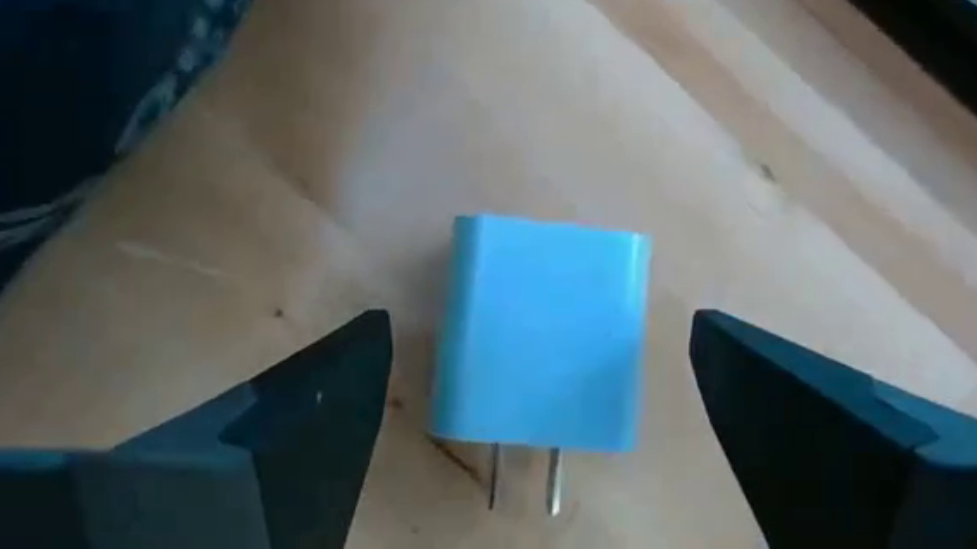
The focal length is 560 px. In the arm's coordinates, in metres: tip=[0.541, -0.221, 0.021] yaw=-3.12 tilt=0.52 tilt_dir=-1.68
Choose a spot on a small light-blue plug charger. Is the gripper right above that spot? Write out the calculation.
Small light-blue plug charger: pixel (544, 351)
Spot straight below the gripper: (548, 335)
Error right in the image ≈ -0.001 m
Error up in the image ≈ -0.003 m
Image right, in the arm's axes = (cos(yaw), sin(yaw)) = (cos(-3.12), sin(-3.12)) = (-1.000, -0.022)
Image up, in the arm's axes = (-sin(yaw), cos(yaw)) = (0.022, -1.000)
Move = error right × image right + error up × image up = -0.001 × (-1.000, -0.022) + (-0.003) × (0.022, -1.000) = (0.001, 0.003) m
New position = tip + move = (0.541, -0.221) + (0.001, 0.003) = (0.542, -0.218) m
Length of the move = √(0.001² + 0.003²) = 0.003 m
Lined up (within 0.02 m)? 0.003 < 0.02, so yes
